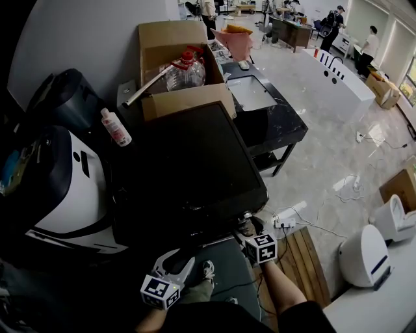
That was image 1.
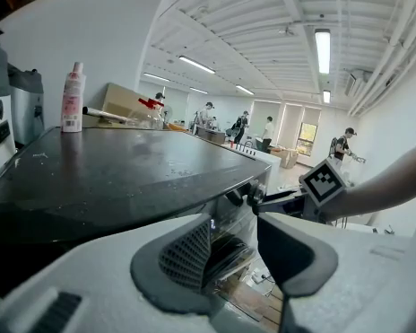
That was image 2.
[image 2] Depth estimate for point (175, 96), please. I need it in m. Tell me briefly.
In camera coordinates, point (175, 96) has a depth of 5.11 m.

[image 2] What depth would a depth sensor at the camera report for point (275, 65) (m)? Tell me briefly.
The distance between the lens and point (275, 65) is 2.52 m.

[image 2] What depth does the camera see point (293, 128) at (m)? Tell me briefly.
The distance between the lens and point (293, 128) is 3.85 m.

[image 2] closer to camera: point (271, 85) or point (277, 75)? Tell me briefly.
Measured from the camera, the closer of point (271, 85) and point (277, 75) is point (277, 75).

